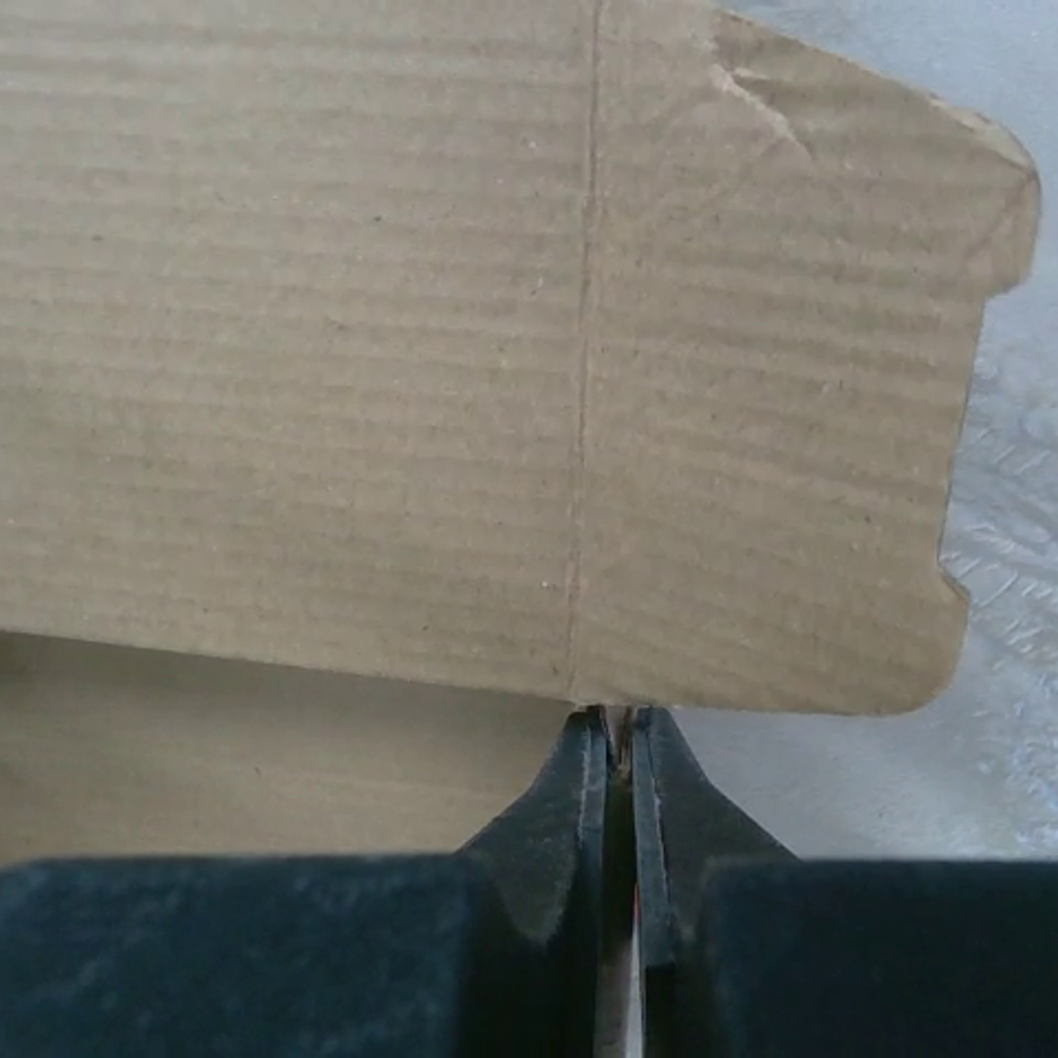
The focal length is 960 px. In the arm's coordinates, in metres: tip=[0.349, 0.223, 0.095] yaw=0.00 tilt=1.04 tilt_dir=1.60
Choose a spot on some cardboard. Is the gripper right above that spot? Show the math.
Cardboard: at (380, 336)
Where the gripper would land: (623, 711)
Gap right in the image ≈ -0.023 m
Gap up in the image ≈ 0.039 m
Image right, in the arm's axes = (cos(yaw), sin(yaw)) = (cos(0.00), sin(0.00)) = (1.000, 0.000)
Image up, in the arm's axes = (-sin(yaw), cos(yaw)) = (0.000, 1.000)
Move = gap right × image right + gap up × image up = -0.023 × (1.000, 0.000) + 0.039 × (0.000, 1.000) = (-0.023, 0.039) m
New position = tip + move = (0.349, 0.223) + (-0.023, 0.039) = (0.326, 0.262) m
Length of the move = √((-0.023)² + 0.039²) = 0.045 m
Lined up (within 0.02 m)? 0.045 ≥ 0.02, so no
